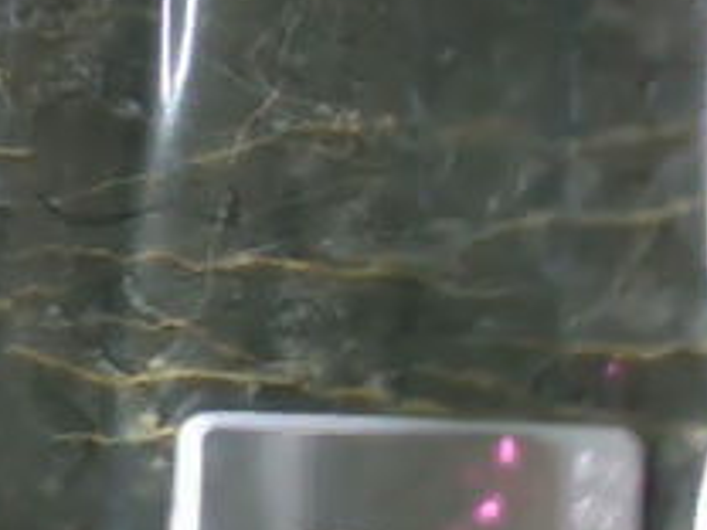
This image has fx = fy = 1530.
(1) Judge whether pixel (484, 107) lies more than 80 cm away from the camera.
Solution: no
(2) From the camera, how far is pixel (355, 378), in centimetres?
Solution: The camera's distance to pixel (355, 378) comes out to 42.9 cm.
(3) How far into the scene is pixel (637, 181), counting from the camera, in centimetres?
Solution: The depth of pixel (637, 181) is 43.9 cm.
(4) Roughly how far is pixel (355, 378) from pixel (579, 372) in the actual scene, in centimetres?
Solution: Taking depth into account, pixel (355, 378) and pixel (579, 372) are 6.2 cm apart.
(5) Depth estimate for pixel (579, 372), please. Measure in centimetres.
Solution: The range from the camera to pixel (579, 372) is 44.0 cm.
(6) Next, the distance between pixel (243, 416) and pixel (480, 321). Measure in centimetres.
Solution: The 3D distance between pixel (243, 416) and pixel (480, 321) comes to 7.1 cm.
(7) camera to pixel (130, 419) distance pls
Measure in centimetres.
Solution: Pixel (130, 419) appears at a camera distance of 41.8 cm.
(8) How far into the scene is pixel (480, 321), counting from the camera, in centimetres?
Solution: From where the picture was taken, pixel (480, 321) is about 43.4 cm away.
